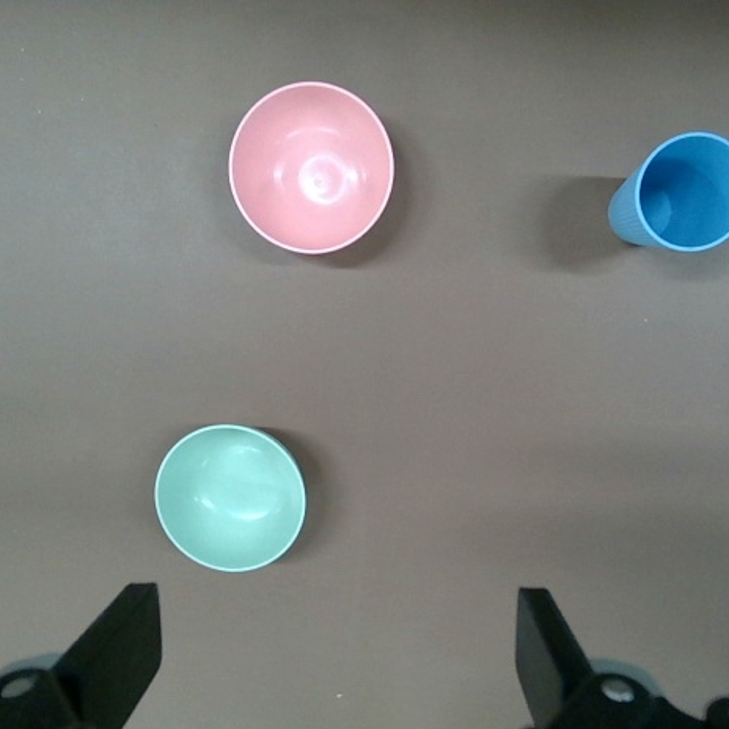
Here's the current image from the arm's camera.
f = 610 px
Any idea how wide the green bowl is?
I'd say 13.7 cm.

